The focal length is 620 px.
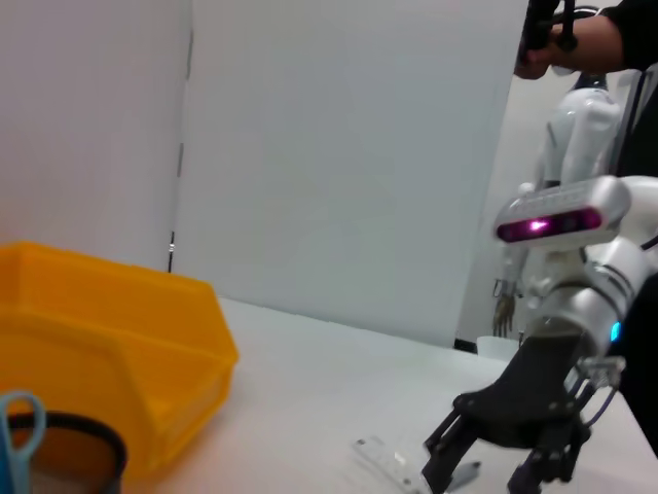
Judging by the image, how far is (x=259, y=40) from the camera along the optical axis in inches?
31.08

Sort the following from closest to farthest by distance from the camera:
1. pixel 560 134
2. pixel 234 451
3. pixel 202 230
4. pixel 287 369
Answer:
pixel 234 451 < pixel 287 369 < pixel 202 230 < pixel 560 134

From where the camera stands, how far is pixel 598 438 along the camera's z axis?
0.62m

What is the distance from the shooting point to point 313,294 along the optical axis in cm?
84.8

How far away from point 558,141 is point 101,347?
1775mm

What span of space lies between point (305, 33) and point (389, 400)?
453 millimetres

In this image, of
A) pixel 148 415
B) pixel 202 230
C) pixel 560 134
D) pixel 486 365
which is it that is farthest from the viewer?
pixel 560 134

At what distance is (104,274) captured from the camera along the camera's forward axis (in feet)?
1.80

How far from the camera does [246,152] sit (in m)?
0.82

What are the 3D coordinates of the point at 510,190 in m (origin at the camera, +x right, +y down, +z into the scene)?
(0.750, -0.234, 2.499)

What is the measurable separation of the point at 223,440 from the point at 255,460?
3.7cm

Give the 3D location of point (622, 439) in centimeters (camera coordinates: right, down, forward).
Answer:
(29.8, 18.9, 62.7)

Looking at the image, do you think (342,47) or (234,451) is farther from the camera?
(342,47)

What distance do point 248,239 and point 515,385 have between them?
1.573 ft

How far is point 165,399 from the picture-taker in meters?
0.55

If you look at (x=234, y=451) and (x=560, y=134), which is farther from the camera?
(x=560, y=134)

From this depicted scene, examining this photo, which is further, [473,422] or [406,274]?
[406,274]

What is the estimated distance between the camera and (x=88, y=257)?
0.55 meters

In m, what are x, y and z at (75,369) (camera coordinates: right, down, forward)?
(-0.164, 0.080, 0.420)

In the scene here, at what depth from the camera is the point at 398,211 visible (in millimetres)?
803

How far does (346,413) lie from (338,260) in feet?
0.90

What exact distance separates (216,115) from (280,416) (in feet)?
1.38

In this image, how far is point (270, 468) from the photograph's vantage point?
0.49 meters
